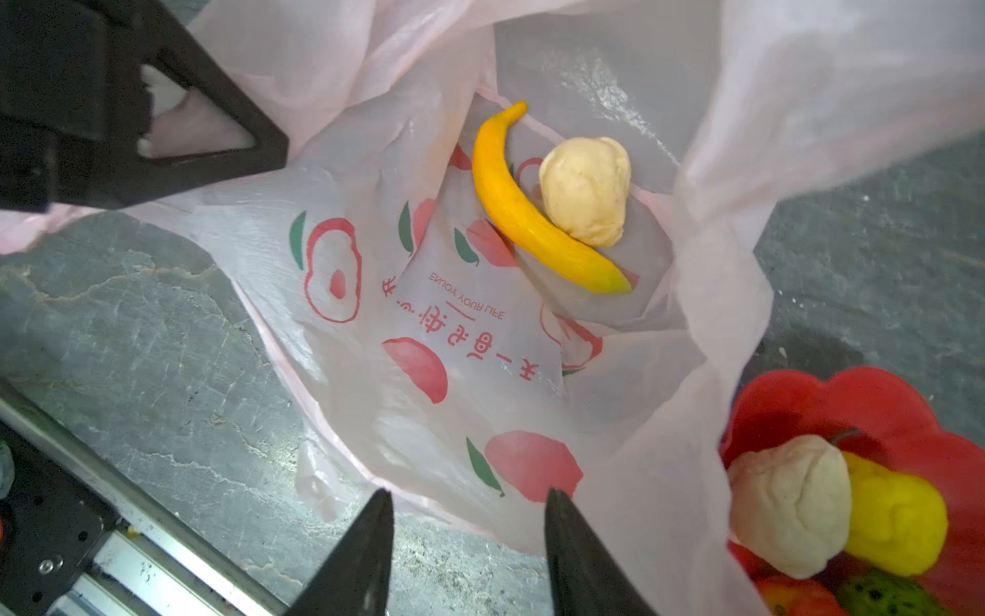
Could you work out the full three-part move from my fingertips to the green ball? Right by 0.275 metres; down by 0.177 metres; forward by 0.062 metres.
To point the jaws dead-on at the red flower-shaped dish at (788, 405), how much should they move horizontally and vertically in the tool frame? Right by 0.244 metres; down by 0.093 metres.
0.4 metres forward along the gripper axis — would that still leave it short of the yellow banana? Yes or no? No.
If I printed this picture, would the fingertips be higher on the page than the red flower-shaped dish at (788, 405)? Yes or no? No.
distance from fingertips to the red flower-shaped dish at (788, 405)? About 0.296 metres.
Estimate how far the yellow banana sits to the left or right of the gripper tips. Right by 0.077 metres.
